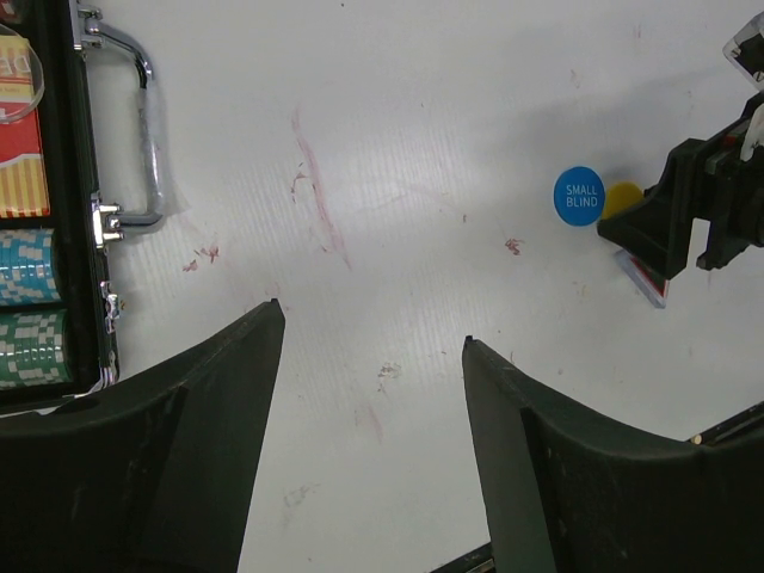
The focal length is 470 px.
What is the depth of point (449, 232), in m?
0.357
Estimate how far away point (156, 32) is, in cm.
28.2
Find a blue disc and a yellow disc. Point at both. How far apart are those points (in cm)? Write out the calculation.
Blue disc: at (579, 190), depth ≈ 39.1 cm
Yellow disc: at (624, 193), depth ≈ 40.7 cm
Gap across the image ≈ 4.7 cm
Depth gap = 40.7 - 39.1 = 1.6 cm
Distance = √(gap across the image² + depth gap²) = √(4.7² + 1.6²) = 5.0 cm
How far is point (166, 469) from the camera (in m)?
0.075
